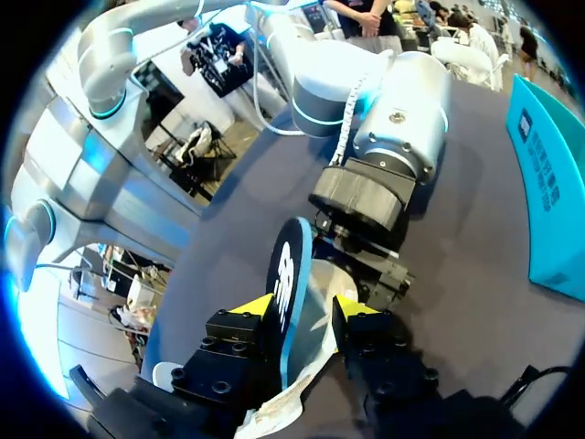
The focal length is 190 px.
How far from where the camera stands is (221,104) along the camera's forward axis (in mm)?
2373

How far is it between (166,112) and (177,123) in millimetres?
353

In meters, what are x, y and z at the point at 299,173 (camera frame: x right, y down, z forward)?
(-0.011, -0.097, 0.352)

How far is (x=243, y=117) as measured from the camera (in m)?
1.439

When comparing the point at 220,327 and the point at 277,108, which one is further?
the point at 277,108

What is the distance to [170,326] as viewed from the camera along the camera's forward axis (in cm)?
30.7

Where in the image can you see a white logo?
(285, 265)

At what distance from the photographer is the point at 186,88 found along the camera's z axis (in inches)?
68.78

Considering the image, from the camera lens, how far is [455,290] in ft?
0.544

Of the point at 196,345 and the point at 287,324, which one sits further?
the point at 196,345

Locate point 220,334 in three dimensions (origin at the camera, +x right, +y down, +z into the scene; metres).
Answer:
(-0.040, 0.051, 0.074)

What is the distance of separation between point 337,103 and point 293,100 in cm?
8.6

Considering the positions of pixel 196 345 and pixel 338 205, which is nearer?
pixel 338 205

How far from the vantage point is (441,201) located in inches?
8.66

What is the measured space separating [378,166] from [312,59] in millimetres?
154

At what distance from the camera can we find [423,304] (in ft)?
0.582

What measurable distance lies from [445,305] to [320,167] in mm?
295

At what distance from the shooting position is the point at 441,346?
144mm
